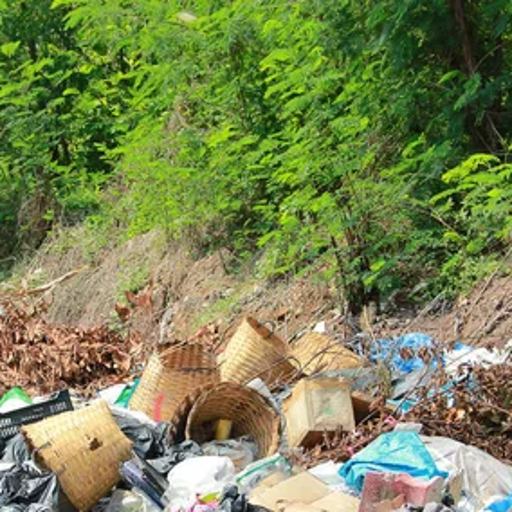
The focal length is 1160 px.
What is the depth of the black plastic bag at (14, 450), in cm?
670.7
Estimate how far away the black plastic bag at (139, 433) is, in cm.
694.5
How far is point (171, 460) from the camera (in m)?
6.742
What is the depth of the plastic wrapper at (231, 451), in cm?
688.3
